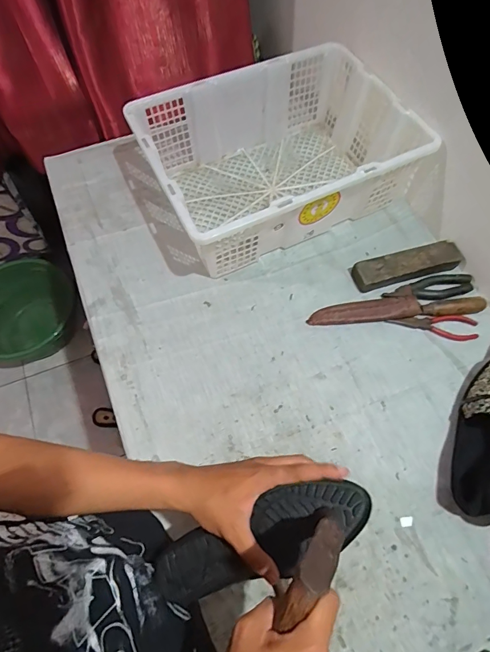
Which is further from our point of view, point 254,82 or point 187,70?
point 187,70

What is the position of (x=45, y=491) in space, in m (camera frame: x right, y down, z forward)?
(-0.182, 0.152, 0.362)

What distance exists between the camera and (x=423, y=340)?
70.3 cm

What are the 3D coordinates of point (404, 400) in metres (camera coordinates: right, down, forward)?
(0.265, 0.123, 0.656)

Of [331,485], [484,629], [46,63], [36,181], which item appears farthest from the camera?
[36,181]

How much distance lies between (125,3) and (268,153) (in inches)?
19.55

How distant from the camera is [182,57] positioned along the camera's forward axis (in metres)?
1.041

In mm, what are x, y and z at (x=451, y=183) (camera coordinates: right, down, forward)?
(406, -280, 777)

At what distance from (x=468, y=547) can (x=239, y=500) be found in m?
0.390

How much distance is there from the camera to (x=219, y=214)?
0.824 metres

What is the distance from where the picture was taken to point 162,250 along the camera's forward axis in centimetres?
78.5

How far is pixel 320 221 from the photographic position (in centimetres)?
75.7

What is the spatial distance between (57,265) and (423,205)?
1.362m

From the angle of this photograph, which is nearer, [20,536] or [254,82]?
[20,536]

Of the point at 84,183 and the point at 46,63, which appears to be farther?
the point at 46,63

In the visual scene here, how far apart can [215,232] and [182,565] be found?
0.436 m

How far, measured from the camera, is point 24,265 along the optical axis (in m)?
1.549

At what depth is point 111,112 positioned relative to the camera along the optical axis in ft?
3.404

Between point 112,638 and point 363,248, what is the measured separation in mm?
723

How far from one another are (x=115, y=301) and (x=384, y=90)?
0.655 meters

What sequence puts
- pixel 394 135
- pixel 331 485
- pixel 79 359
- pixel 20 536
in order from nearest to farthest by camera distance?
pixel 20 536 < pixel 331 485 < pixel 394 135 < pixel 79 359

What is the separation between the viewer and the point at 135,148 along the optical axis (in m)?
0.922

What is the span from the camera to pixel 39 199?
4.361 feet
